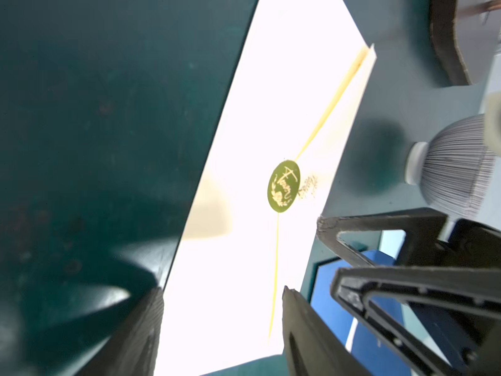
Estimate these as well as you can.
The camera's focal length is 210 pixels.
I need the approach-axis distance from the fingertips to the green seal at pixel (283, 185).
51 mm or so.
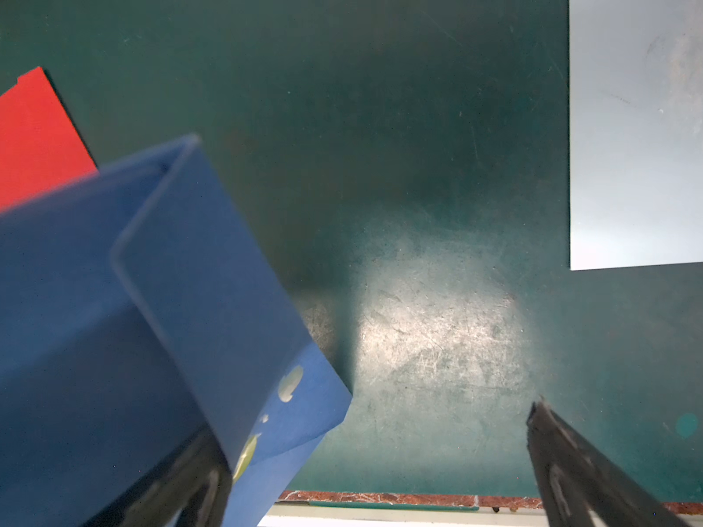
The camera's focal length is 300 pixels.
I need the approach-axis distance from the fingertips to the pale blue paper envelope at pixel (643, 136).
123 mm or so.
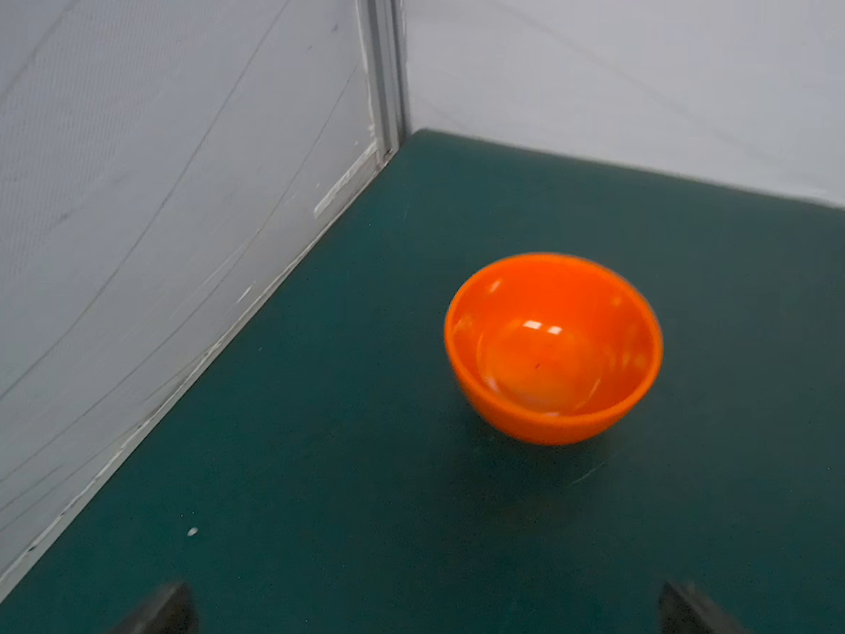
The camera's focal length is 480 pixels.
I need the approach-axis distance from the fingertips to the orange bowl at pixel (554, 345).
202 mm or so.
